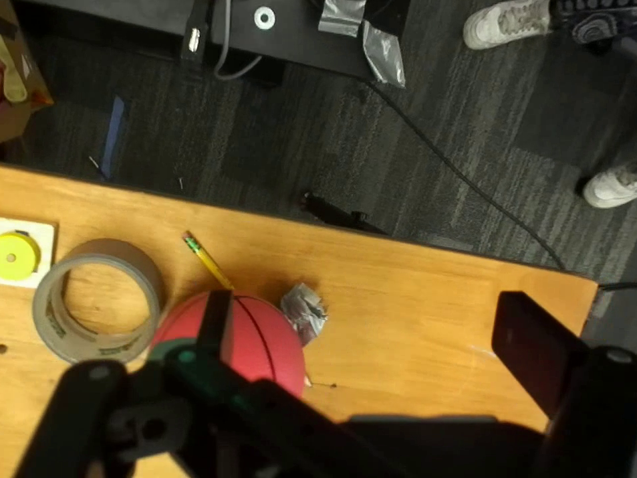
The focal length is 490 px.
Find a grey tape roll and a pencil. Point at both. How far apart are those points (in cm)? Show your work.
Grey tape roll: at (71, 339), depth ~ 39.0 cm
Pencil: at (189, 239), depth ~ 40.2 cm
Difference across the image ~ 12.2 cm
Depth difference = 40.2 - 39.0 = 1.2 cm
Straight-line distance = sqrt(difference across the image**2 + depth difference**2) = sqrt(12.2**2 + 1.2**2) = 12.3 cm
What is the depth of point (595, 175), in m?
1.38
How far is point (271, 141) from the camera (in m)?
1.27
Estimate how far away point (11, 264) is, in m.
0.38
